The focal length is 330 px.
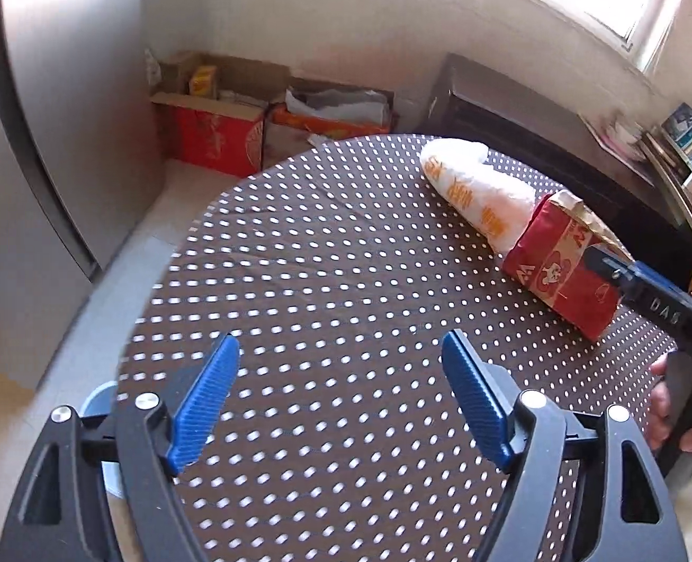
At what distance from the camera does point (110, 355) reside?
773 mm

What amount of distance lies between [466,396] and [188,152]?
4.534ft

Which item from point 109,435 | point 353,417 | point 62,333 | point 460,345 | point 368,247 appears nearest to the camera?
point 109,435

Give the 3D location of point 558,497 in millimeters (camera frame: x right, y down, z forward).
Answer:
(147, 155, 155)

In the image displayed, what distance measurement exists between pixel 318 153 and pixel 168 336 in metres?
0.205

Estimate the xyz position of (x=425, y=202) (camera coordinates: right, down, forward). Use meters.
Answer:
(0.070, -0.068, 0.279)

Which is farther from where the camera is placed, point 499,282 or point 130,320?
point 130,320

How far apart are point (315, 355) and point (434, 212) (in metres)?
0.164

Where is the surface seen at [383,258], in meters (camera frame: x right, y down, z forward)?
(0.027, -0.016, 0.236)

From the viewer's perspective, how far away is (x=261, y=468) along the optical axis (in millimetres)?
147

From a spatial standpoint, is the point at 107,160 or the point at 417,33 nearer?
the point at 107,160

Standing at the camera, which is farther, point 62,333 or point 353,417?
point 62,333

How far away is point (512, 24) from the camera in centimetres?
74.0

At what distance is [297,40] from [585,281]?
1.195 meters

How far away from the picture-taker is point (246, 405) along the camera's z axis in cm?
16.4

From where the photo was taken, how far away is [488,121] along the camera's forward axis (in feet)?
2.134

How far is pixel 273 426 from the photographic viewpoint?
16.1cm

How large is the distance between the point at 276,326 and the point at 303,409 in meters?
0.052

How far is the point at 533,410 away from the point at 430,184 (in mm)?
258

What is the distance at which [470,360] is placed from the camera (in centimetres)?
10.1

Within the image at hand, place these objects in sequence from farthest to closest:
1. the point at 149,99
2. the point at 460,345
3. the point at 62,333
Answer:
the point at 149,99
the point at 62,333
the point at 460,345

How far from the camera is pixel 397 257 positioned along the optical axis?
0.784 feet

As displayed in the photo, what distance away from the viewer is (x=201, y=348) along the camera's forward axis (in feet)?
0.570
